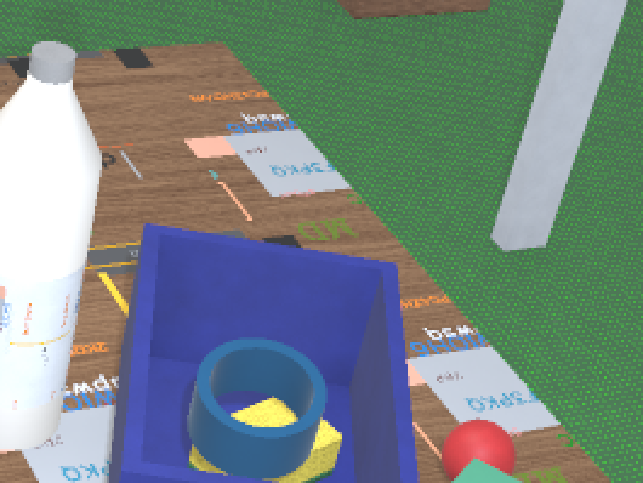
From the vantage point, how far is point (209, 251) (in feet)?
4.87

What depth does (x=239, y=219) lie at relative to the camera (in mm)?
1744

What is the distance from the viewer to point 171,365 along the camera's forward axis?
1.53m

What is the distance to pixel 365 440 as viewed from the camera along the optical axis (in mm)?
1447

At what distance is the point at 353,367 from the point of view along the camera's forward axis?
5.083ft

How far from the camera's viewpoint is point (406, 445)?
1318 millimetres

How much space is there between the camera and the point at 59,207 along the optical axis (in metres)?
1.30
